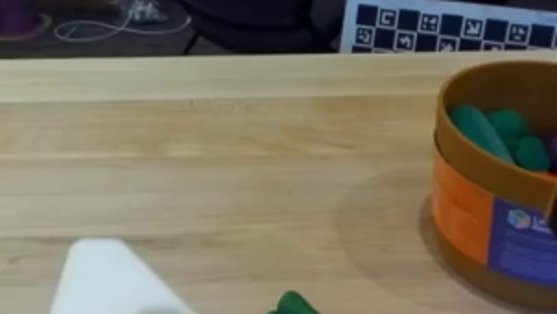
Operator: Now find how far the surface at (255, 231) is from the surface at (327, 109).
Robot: I get 17.4 centimeters.
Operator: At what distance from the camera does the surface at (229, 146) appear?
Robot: Depth: 53.5 centimeters.
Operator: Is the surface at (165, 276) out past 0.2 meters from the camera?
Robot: Yes
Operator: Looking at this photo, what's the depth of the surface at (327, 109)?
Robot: Close to 58.6 centimeters.
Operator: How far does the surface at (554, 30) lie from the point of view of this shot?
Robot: It's about 158.5 centimeters away.
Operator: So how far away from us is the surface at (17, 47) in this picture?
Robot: Somewhere near 276.2 centimeters.
